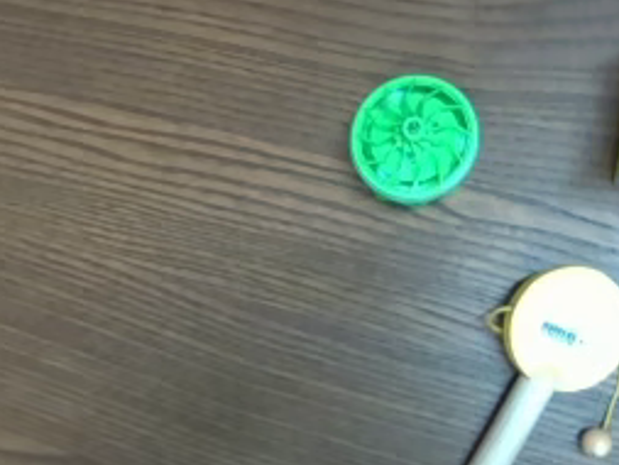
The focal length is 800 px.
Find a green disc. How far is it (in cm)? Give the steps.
Location: (417, 123)
Opposite edges: (351, 140), (478, 140)
Size in pixels = 478 - 351 = 127 px
True size ≈ 5.1 cm
Depth = focal length · true size / size in pixels = 800 · 5.1 / 127 = 32.1 cm
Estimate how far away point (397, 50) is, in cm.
34.8
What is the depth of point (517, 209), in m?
0.336
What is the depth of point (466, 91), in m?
0.341
